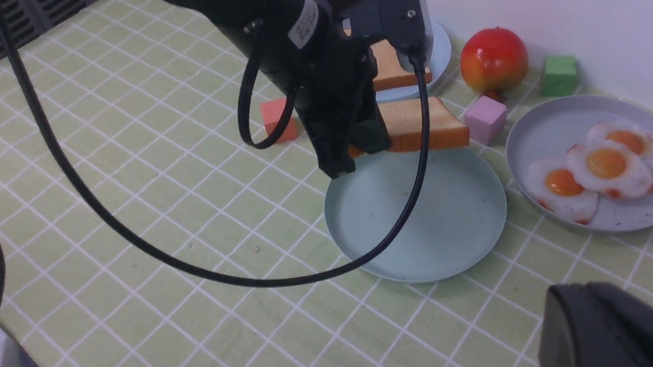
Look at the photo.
**I'm trying to figure out if the surface at (141, 84) or the surface at (550, 270) is closer to the camera. Which?**
the surface at (550, 270)

**checking depth order, the surface at (525, 33) or the surface at (256, 317) nearer the camera?**
the surface at (256, 317)

**I'd like to know the distance between the surface at (525, 33) and the surface at (615, 280). Answer in cm.**
33.0 cm

**Could you check if the surface at (93, 91) is closer to the camera than 200 cm?**
yes

**checking depth order, the surface at (615, 280) or the surface at (135, 91) nearer the camera?**
the surface at (615, 280)

**How far off is the surface at (256, 317) from the surface at (135, 91) in cm?**
38.6 cm

**distance the surface at (93, 91) and the surface at (550, 270)
Answer in cm.**
61.5 cm

